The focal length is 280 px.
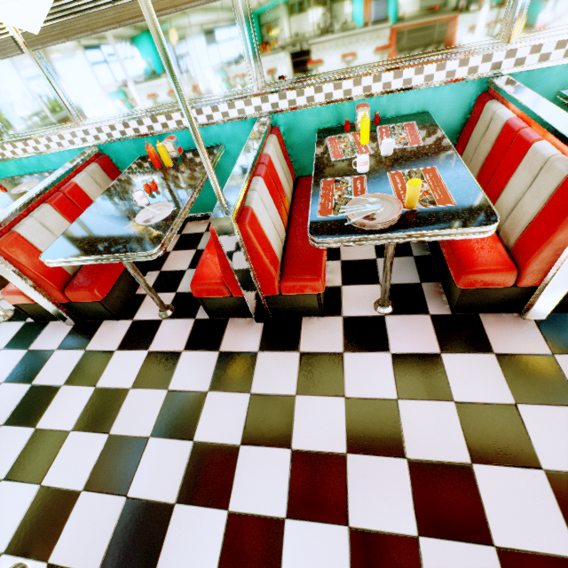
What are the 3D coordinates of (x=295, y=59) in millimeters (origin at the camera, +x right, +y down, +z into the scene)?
(95, -1925, 2430)

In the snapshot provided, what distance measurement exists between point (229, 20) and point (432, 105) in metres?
1.86

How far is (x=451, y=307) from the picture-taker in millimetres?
2176

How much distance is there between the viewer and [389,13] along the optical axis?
216 centimetres

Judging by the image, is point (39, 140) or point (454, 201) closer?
point (454, 201)

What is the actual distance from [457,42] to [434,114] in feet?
1.64

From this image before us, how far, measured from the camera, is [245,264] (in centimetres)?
193

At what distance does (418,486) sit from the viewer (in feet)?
5.00

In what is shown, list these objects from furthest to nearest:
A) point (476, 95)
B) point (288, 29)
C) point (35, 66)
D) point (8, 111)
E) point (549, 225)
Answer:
point (8, 111) > point (35, 66) > point (476, 95) > point (288, 29) > point (549, 225)

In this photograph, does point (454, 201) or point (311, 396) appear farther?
point (311, 396)

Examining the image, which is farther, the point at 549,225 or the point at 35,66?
the point at 35,66

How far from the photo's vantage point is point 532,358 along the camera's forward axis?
1855 mm

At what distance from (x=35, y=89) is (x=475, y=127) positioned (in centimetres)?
418

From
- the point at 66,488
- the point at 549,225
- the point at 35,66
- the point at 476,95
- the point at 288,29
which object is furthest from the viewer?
the point at 35,66

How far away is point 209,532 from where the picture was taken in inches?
61.4

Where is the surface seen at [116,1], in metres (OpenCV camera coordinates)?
(-1.32, -2.22, 2.23)

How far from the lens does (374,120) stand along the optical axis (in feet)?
8.37

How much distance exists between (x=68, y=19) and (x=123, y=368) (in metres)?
2.93

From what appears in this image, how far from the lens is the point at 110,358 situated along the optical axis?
250cm

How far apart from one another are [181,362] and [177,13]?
9.29ft

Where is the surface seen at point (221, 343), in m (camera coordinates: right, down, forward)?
(-0.53, 0.50, 2.38)

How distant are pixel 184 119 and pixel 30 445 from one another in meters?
3.07

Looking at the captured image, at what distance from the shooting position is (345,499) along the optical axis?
155 cm
